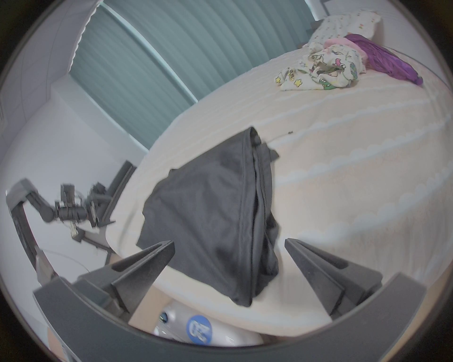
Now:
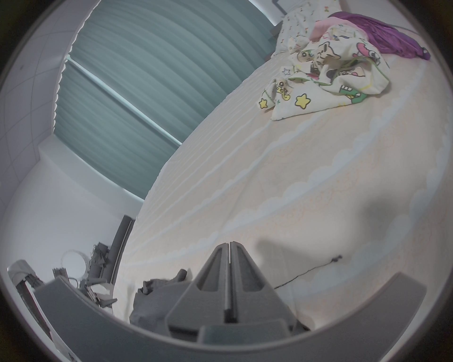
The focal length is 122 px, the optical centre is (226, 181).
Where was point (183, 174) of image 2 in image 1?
[205, 118]
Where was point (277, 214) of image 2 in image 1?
[269, 122]
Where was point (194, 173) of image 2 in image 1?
[217, 115]
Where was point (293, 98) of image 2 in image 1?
[294, 80]
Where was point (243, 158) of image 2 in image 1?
[257, 106]
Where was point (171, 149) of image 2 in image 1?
[186, 104]
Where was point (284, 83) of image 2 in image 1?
[293, 71]
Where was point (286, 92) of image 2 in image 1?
[292, 76]
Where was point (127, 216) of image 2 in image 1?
[128, 162]
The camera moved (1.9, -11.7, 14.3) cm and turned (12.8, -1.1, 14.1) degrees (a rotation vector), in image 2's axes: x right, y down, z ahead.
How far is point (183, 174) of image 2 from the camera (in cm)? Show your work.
In image 1: (205, 118)
Lens distortion: too large to triangulate
Depth ≈ 43.4 cm
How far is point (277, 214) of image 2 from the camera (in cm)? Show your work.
In image 1: (269, 122)
Lens distortion: too large to triangulate
Depth ≈ 10.9 cm
